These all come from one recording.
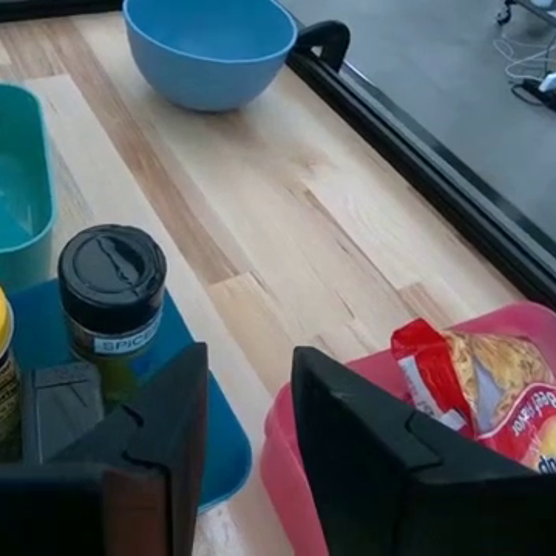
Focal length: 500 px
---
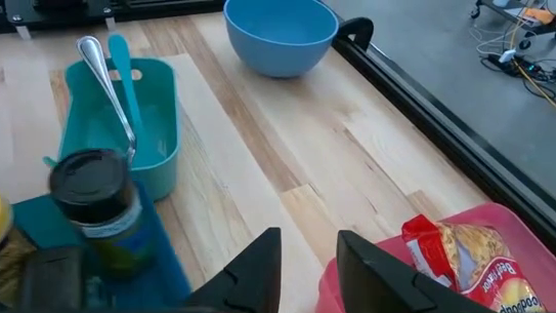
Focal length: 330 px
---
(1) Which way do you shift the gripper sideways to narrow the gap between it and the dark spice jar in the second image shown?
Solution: left
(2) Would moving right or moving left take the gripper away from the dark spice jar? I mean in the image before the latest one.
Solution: right
